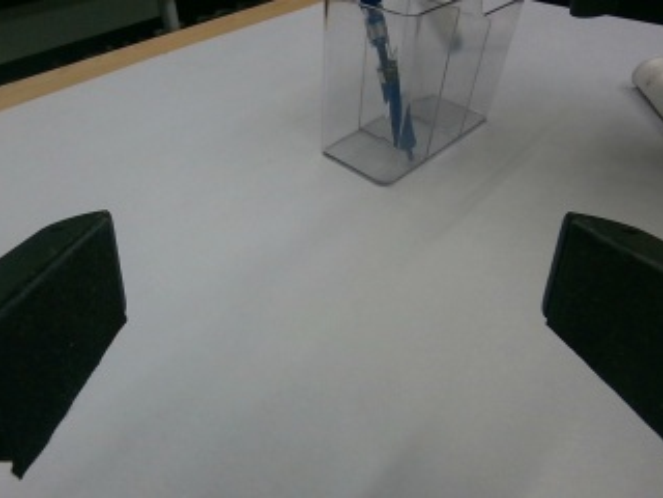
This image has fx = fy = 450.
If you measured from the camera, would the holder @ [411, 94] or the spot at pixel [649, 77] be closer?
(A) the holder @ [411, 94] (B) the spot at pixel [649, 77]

A

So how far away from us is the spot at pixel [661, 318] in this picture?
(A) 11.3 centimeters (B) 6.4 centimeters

B

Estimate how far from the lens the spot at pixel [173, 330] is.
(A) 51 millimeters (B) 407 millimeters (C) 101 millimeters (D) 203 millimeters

D

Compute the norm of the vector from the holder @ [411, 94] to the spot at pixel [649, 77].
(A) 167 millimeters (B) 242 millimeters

B

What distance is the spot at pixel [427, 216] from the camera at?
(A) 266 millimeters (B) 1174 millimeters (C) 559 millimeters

A

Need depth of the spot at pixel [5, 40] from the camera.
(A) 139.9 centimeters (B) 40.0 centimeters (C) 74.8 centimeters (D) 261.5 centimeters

A

